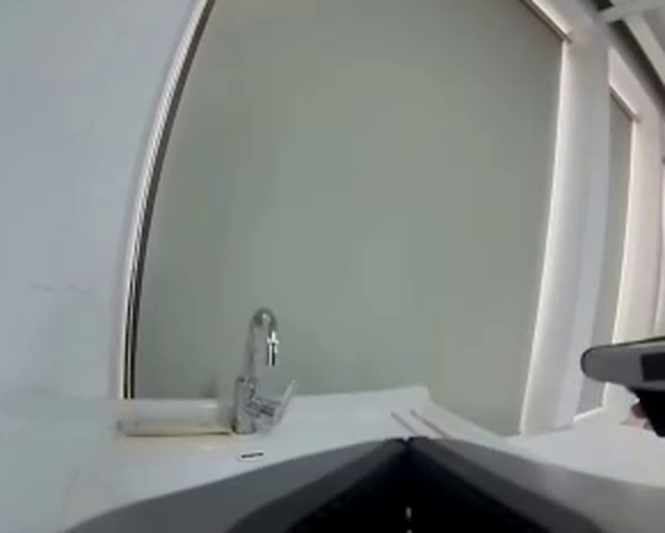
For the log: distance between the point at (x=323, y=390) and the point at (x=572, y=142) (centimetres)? About 154.5 centimetres.
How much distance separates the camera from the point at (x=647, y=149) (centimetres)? About 168.9 centimetres.
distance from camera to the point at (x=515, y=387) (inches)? About 51.8 inches.
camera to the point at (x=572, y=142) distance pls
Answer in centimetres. About 133.3 centimetres.
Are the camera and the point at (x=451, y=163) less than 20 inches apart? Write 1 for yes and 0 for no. 0
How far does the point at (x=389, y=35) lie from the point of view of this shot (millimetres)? About 952 millimetres.
